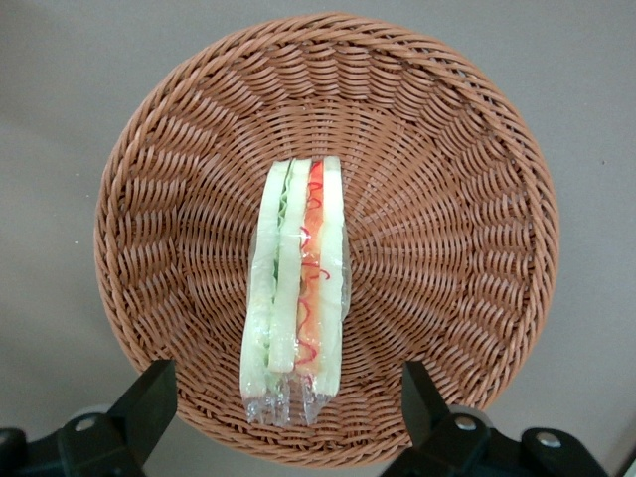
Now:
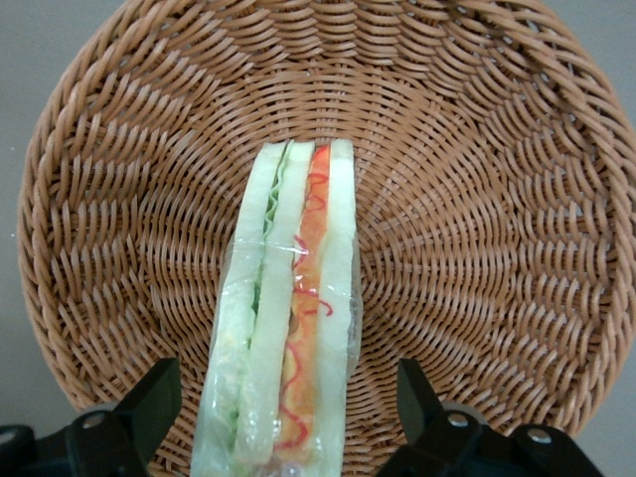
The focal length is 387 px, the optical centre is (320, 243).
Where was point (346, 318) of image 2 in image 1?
[339, 280]
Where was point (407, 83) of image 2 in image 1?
[379, 112]
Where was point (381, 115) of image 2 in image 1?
[360, 137]
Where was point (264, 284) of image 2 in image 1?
[281, 260]
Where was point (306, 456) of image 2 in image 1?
[316, 368]
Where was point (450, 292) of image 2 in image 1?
[421, 269]
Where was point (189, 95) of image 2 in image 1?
[215, 128]
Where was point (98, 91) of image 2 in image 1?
[154, 130]
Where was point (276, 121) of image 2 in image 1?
[282, 145]
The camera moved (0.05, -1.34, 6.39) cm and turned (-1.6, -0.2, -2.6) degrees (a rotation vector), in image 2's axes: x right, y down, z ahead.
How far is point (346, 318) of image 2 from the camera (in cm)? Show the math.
In image 1: (339, 280)
Lens distortion: small
With the camera's turn undone = (339, 280) rotated by (1.6, 0.2, 2.6) degrees = (339, 270)
Disparity in y = 270 - 318 = -48 px
Pixels from centre = 270 - 243 = 27 px
Depth = (focal length * move down - pixels from centre * move ahead) / disparity = (387 * (-1.34) - 27 * 6.39) / (-48) = (-518.58 - 172.53) / (-48) = -691.11 / (-48) = 14.4 cm
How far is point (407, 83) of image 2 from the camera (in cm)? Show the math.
In image 1: (379, 112)
Lens distortion: small
With the camera's turn undone = (379, 112) rotated by (1.6, 0.2, 2.6) degrees = (387, 103)
Disparity in x = 387 - 407 = -20 px
Pixels from centre = 387 - 320 = 67 px
Depth = (focal length * move right - pixels from centre * move ahead) / disparity = (387 * 0.05 - 67 * 6.39) / (-20) = (19.35 - 428.13) / (-20) = -408.78 / (-20) = 20.4 cm
